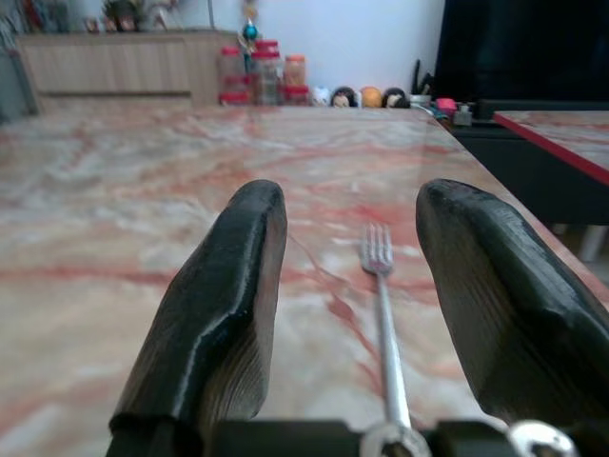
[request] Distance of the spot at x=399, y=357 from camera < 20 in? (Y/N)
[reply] Y
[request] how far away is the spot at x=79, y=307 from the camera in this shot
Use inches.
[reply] 9.8 in
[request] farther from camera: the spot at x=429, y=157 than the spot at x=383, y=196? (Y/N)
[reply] Y
